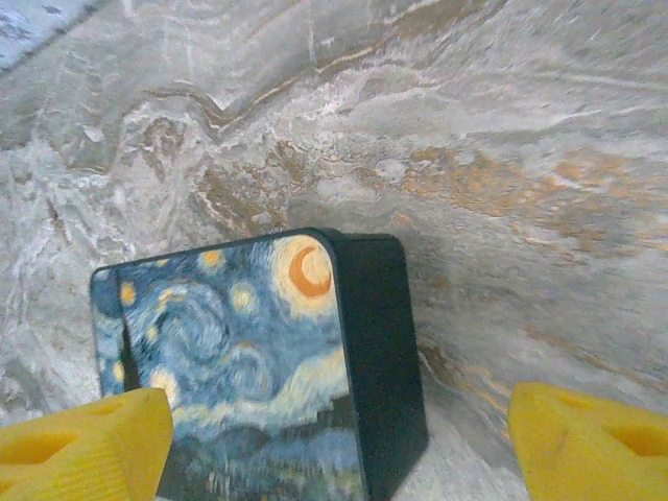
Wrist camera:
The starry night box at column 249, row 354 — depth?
0.177 m
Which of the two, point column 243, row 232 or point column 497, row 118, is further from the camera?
point column 243, row 232
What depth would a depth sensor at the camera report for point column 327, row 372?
0.158 m
